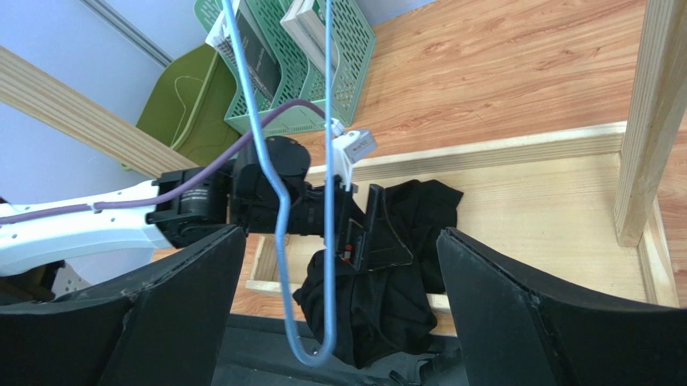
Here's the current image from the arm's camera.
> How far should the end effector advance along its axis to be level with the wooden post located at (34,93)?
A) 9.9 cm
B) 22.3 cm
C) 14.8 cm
B
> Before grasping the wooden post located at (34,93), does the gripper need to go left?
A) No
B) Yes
B
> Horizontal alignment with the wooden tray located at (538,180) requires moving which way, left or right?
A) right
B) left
A
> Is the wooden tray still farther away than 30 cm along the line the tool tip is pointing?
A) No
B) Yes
A
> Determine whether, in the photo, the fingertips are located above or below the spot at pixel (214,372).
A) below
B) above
B
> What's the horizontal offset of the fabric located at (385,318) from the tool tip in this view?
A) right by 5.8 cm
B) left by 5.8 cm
A
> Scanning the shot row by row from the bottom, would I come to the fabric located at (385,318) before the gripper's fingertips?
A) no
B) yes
B
